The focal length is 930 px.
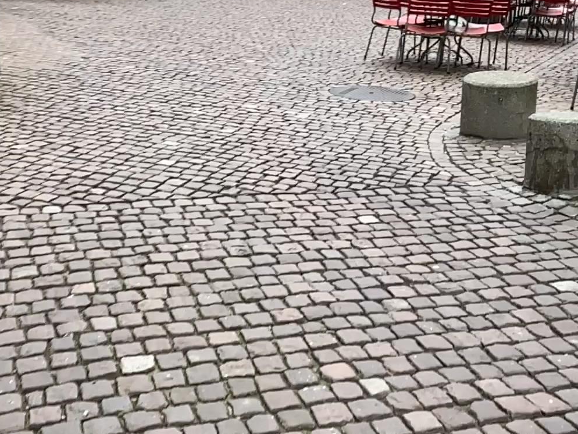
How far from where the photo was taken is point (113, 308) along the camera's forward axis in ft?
11.1

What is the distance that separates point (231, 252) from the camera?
13.0ft

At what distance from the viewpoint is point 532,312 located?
3.47 metres

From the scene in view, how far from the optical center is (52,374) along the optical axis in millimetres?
2933

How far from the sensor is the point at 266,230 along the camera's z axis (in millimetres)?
4228

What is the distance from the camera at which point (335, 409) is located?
2773mm

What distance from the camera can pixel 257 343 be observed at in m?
3.16

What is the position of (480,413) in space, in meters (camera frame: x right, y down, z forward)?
(0.56, 0.57, 2.77)

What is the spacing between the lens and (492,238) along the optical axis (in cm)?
426

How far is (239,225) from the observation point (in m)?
4.27
